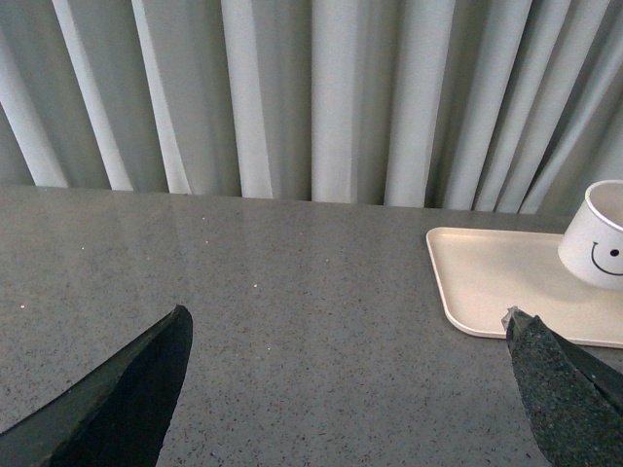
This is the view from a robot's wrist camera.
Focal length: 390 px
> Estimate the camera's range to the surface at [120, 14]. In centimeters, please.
Looks like 57.0 cm.
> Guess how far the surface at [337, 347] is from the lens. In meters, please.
0.403 m.
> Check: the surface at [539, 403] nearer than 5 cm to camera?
no
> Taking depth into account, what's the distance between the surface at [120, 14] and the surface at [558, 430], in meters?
Estimated: 0.701 m.
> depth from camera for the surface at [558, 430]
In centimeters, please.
It's 8.0 cm away.
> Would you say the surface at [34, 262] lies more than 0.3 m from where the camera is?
yes
